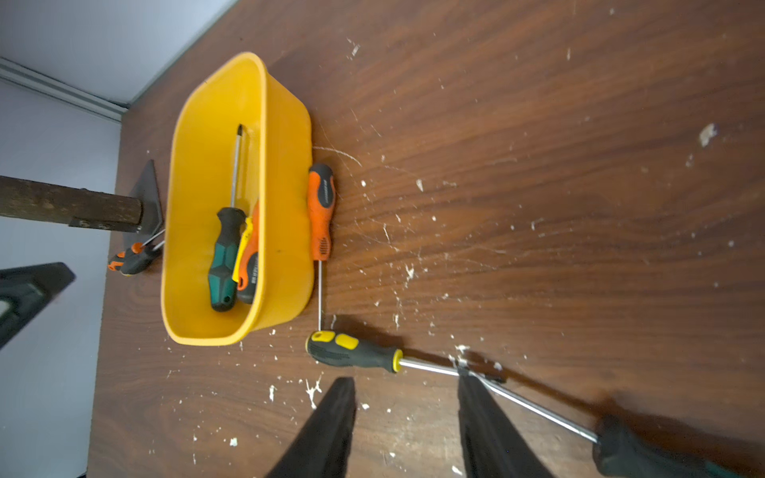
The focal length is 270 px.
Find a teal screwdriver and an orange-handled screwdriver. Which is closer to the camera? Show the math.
Teal screwdriver: at (232, 216), depth ~ 31.4 cm
Orange-handled screwdriver: at (322, 194), depth ~ 24.9 cm
Comparison: 24.9 < 31.4
Closer: orange-handled screwdriver
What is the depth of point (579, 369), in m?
0.158
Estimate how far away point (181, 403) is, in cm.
36.3
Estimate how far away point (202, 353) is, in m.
0.354
